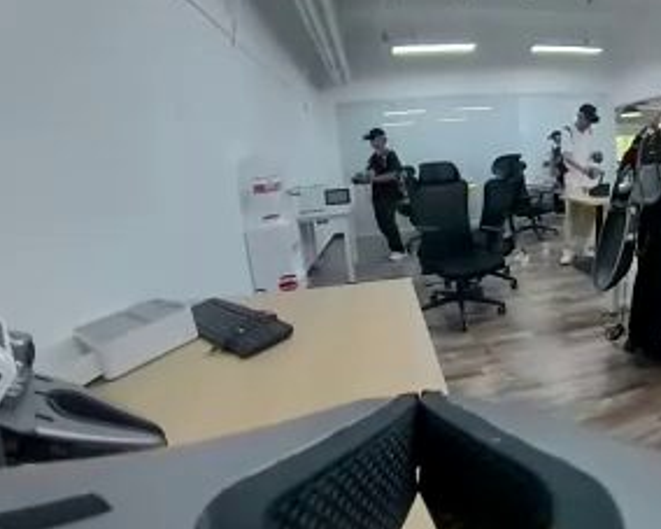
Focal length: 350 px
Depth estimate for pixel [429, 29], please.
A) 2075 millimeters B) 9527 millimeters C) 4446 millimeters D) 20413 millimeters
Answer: C
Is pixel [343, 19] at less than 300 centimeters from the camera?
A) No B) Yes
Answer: A
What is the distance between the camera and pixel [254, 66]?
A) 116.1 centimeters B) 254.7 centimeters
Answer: B
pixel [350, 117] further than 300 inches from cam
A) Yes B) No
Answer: B
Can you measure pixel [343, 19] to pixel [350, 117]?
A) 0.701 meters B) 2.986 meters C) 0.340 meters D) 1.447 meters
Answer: D
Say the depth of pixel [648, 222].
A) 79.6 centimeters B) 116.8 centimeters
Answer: B
